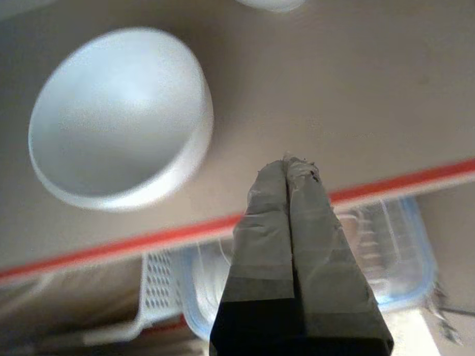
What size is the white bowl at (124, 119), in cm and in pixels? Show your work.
Actual size ≈ 12.4 cm
Edges: (29, 151), (208, 92)
Apparent size = √((208 - 29)² + (151 - 92)²) = 188 px
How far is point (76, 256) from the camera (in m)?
0.26
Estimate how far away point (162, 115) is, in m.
0.27
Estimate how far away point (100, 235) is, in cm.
26.3
